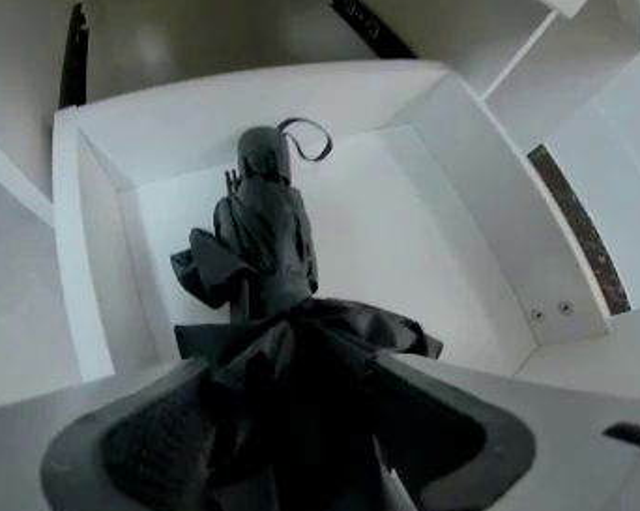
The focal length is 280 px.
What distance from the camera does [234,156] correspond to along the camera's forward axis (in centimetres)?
22.6

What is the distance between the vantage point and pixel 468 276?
10.21 inches

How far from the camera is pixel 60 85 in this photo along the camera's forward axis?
0.159 m

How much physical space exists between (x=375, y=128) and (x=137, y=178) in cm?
23.8

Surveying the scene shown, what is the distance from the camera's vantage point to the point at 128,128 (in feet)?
0.489

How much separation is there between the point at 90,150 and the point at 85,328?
120 millimetres

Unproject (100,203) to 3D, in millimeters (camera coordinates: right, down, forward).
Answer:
(-138, -30, 147)

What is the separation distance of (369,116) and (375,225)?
111 millimetres

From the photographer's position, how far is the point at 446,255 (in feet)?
0.853

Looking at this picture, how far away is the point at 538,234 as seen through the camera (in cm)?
22.8

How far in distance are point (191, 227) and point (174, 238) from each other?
1.6 centimetres

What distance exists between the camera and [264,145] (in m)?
0.189

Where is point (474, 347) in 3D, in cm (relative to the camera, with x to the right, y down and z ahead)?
(13.8, 8.4, 23.9)

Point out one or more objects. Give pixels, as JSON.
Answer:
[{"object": "black folded umbrella", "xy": [268, 249]}, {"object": "open white drawer", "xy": [100, 281]}]

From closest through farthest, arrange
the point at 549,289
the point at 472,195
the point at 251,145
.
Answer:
the point at 251,145 → the point at 549,289 → the point at 472,195

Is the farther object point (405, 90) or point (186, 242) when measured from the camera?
point (405, 90)

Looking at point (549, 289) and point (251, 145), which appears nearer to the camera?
point (251, 145)

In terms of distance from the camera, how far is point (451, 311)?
24.4 cm
